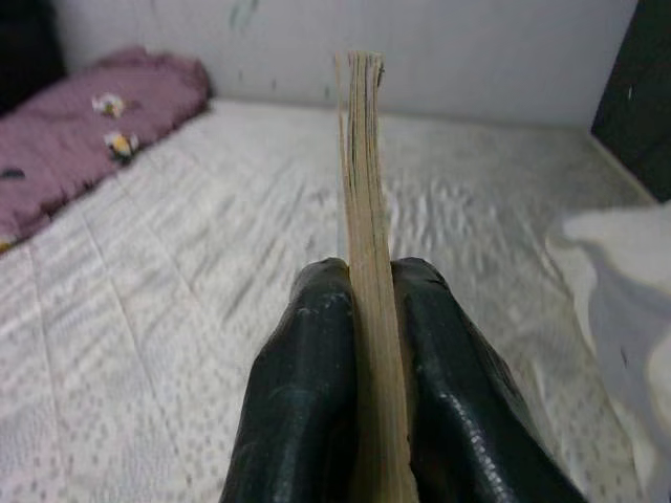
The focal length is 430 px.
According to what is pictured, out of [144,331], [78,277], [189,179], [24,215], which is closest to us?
[144,331]

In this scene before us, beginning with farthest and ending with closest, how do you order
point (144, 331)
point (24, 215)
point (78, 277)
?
point (24, 215), point (78, 277), point (144, 331)

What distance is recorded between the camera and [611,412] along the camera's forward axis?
50.0cm

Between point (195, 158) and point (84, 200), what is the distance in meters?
0.275

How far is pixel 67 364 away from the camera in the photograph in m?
0.536

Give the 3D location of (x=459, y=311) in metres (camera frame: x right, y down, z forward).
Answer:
(0.020, 0.010, 0.071)

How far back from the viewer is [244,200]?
88.2cm

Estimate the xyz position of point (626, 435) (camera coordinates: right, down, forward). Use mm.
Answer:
(316, 202, 468)

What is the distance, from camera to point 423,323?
67 millimetres

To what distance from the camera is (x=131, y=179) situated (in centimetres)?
95.6

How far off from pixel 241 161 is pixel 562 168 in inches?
31.33

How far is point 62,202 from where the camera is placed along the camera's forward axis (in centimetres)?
85.3

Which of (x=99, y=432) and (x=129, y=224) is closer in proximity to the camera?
(x=99, y=432)

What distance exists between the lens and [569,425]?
19.11 inches

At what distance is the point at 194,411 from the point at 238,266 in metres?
0.270

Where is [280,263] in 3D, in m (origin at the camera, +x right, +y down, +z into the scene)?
(-0.098, 0.019, 0.711)

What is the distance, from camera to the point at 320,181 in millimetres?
965

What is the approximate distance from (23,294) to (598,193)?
112.2 cm

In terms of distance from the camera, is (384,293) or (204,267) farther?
(204,267)

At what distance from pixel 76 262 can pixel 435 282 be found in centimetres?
77.7

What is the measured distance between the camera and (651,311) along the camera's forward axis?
0.469m

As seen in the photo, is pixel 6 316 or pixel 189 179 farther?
pixel 189 179

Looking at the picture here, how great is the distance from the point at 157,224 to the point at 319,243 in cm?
31.0
